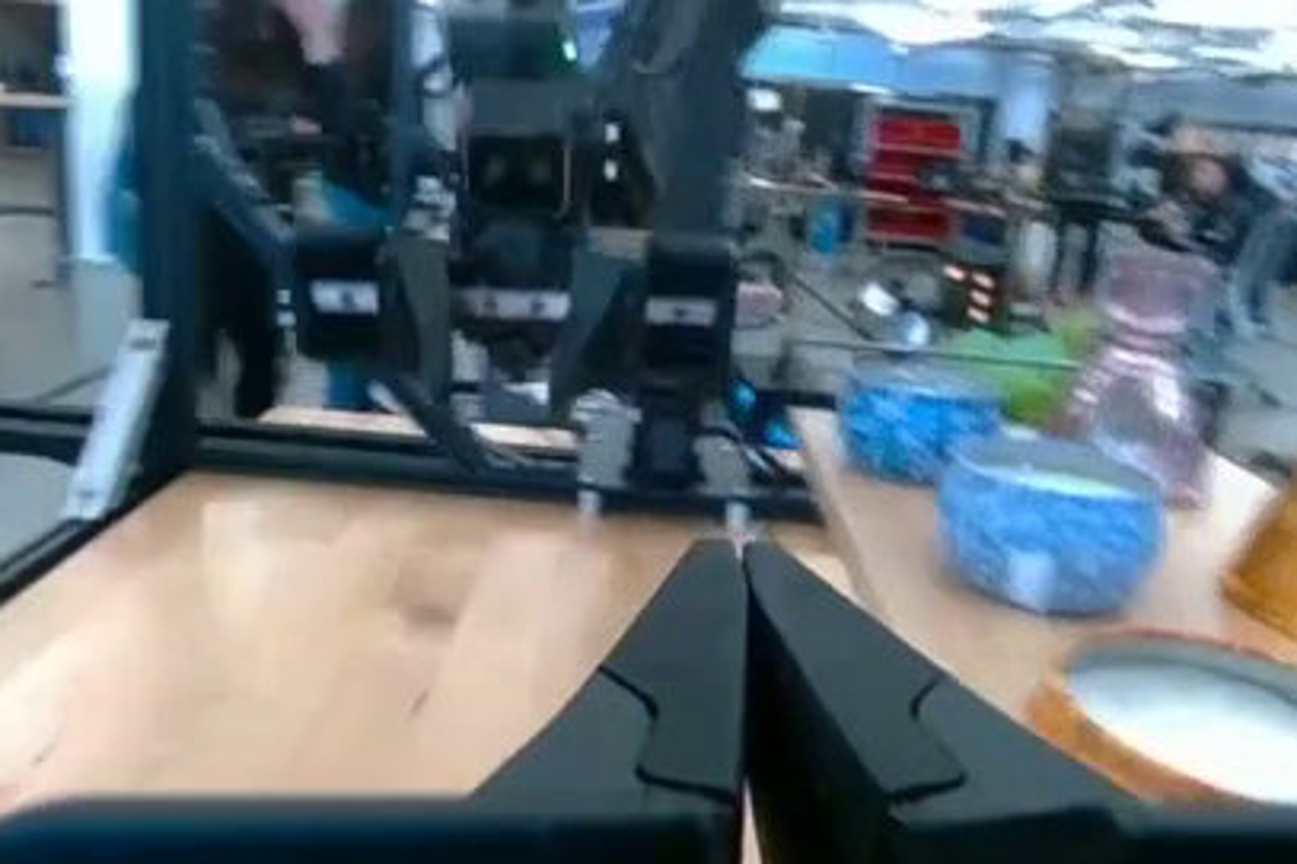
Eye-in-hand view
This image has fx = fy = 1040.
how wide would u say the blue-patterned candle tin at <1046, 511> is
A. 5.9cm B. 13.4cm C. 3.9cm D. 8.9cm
A
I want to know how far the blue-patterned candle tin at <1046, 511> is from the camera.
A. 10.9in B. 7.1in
A
